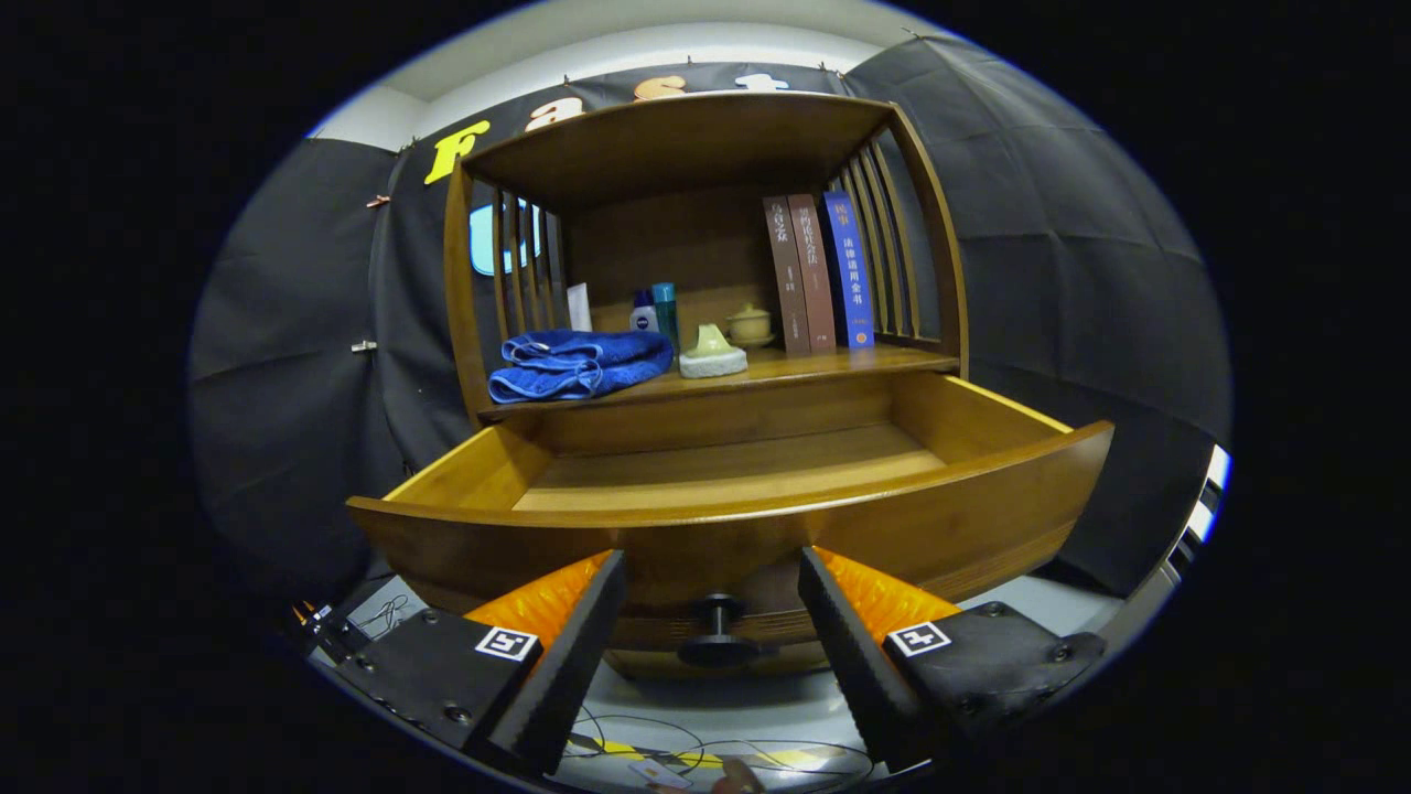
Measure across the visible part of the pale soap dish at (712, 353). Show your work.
Real size ~ 6.1 cm
Edges: (682, 353), (738, 348)
Size in pixels = sqrt((738 - 682)**2 + (353 - 348)**2) = 56 px
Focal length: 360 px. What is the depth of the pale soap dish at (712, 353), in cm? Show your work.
Depth = focal length * real size / size in pixels = 360 * 6.1 / 56 = 39.2 cm
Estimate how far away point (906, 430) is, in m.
0.423
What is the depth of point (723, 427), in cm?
46.9
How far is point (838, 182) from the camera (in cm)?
52.6
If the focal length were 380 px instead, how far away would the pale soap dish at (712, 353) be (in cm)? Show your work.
Depth = focal length * real size / size in pixels = 380 * 6.1 / 56 = 41.4 cm
